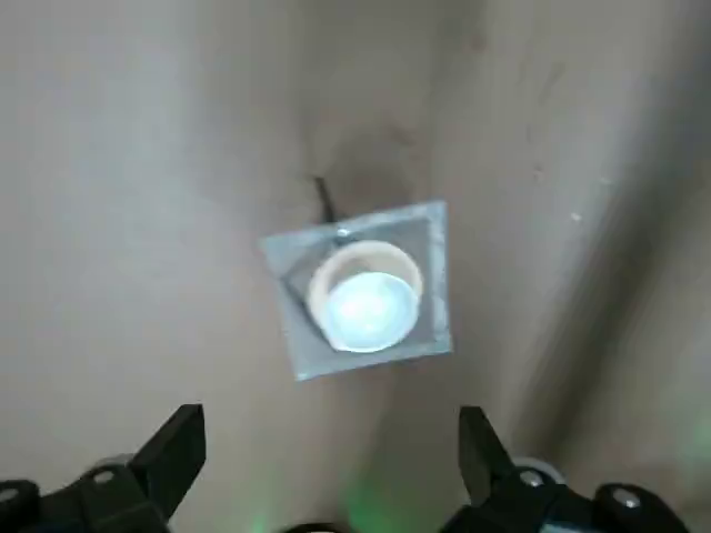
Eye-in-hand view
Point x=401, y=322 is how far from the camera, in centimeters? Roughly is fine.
Roughly 32 centimeters from the viewpoint.
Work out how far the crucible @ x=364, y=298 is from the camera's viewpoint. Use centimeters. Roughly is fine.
31 centimeters.
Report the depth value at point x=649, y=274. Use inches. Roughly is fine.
It's roughly 21 inches from the lens.
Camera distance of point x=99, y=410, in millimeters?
About 475 millimeters.
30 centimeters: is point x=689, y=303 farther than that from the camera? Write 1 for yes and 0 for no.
1
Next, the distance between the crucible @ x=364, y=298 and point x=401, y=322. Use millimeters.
Close to 36 millimeters.
